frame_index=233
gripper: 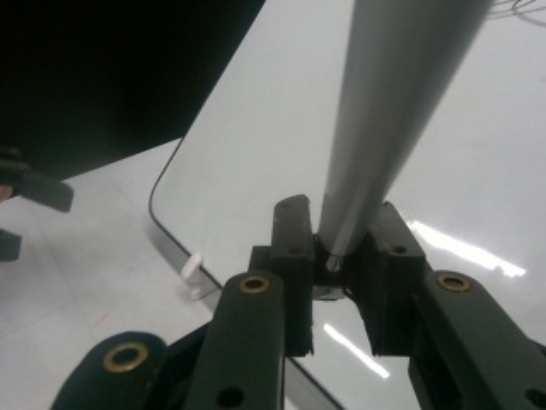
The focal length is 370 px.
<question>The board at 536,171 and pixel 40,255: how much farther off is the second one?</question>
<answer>22.0 cm</answer>
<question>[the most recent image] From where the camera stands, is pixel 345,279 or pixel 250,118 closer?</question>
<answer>Pixel 345,279</answer>
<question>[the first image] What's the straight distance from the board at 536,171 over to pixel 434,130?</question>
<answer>6.0 cm</answer>
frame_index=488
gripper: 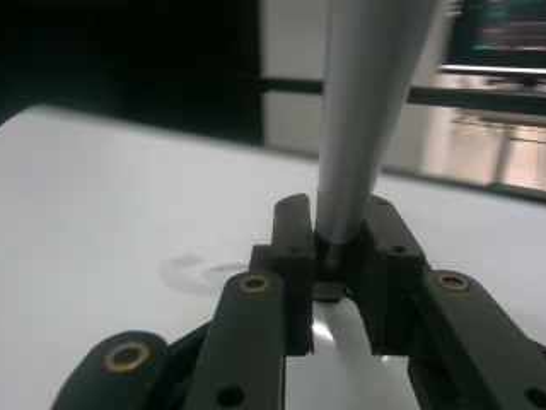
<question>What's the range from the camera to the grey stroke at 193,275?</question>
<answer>14.9 cm</answer>
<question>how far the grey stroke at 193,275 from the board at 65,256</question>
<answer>7.4 cm</answer>
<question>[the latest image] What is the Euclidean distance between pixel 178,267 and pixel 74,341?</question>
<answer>5.2 cm</answer>
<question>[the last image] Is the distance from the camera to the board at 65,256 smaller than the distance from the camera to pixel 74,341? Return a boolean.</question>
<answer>False</answer>
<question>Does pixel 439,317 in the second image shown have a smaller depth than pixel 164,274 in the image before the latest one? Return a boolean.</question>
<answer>True</answer>
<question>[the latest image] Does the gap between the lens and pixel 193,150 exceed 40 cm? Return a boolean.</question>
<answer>False</answer>
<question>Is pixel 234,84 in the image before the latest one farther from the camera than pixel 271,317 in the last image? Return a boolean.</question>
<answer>True</answer>
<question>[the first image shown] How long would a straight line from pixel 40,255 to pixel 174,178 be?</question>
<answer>16.1 cm</answer>
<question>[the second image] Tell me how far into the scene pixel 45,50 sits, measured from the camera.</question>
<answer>93.2 cm</answer>
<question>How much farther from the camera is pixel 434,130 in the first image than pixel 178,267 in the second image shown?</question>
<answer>5.7 cm</answer>
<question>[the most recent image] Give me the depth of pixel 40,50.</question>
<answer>92.4 cm</answer>
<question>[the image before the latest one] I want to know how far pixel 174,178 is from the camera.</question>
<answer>36.6 cm</answer>
